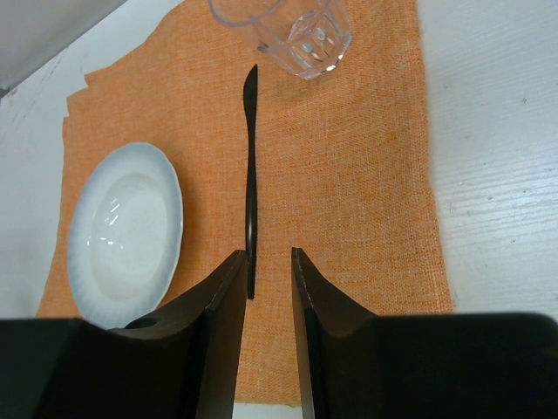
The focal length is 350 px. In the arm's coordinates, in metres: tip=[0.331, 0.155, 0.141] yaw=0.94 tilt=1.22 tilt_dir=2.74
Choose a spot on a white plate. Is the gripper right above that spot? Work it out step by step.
White plate: at (125, 239)
Where the gripper would land: (352, 275)
Offset right in the picture ≈ -0.242 m
Offset up in the picture ≈ 0.051 m
Picture right, in the arm's axes = (cos(yaw), sin(yaw)) = (cos(0.94), sin(0.94)) = (0.590, 0.808)
Picture up, in the arm's axes = (-sin(yaw), cos(yaw)) = (-0.808, 0.590)
Move = offset right * picture right + offset up * picture up = -0.242 * (0.590, 0.808) + 0.051 * (-0.808, 0.590) = (-0.184, -0.165) m
Goal = tip + move = (0.331, 0.155) + (-0.184, -0.165) = (0.147, -0.010) m
Length of the move = sqrt((-0.184)^2 + (-0.165)^2) = 0.247 m
Lined up (within 0.02 m)? 0.247 >= 0.02, so no
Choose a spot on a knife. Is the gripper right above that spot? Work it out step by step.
Knife: at (250, 85)
Where the gripper would land: (352, 275)
Offset right in the picture ≈ -0.083 m
Offset up in the picture ≈ 0.177 m
Picture right, in the arm's axes = (cos(yaw), sin(yaw)) = (cos(0.94), sin(0.94)) = (0.590, 0.808)
Picture up, in the arm's axes = (-sin(yaw), cos(yaw)) = (-0.808, 0.590)
Move = offset right * picture right + offset up * picture up = -0.083 * (0.590, 0.808) + 0.177 * (-0.808, 0.590) = (-0.192, 0.037) m
Goal = tip + move = (0.331, 0.155) + (-0.192, 0.037) = (0.139, 0.192) m
Length of the move = sqrt((-0.192)^2 + 0.037^2) = 0.196 m
Lined up (within 0.02 m)? 0.196 >= 0.02, so no
